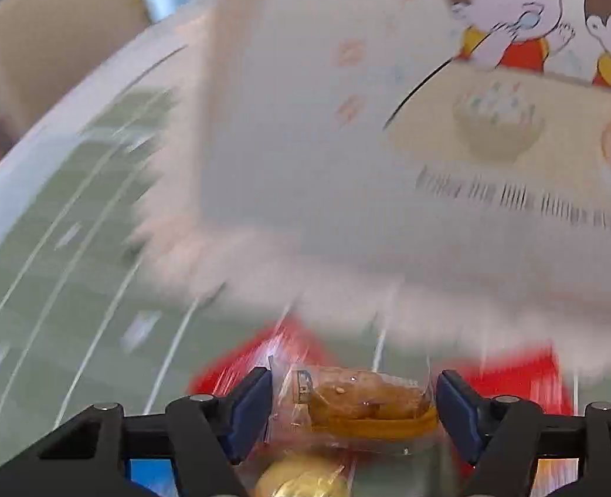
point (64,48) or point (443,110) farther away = point (64,48)
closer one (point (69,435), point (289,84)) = point (69,435)
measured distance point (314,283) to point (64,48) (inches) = 32.6
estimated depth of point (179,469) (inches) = 2.5
